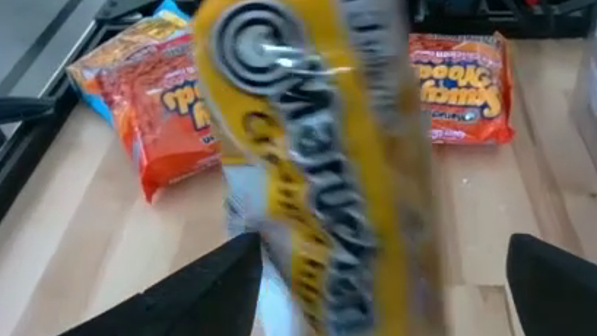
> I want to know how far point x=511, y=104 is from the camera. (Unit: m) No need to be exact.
about 0.40 m
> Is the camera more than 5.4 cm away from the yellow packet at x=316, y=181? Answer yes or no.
yes
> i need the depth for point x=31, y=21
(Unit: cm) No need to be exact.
about 233 cm
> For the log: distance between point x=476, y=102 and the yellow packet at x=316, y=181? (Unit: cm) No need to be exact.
about 31 cm
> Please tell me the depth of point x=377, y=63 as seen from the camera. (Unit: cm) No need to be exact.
about 8 cm
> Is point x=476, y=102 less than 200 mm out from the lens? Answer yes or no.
no
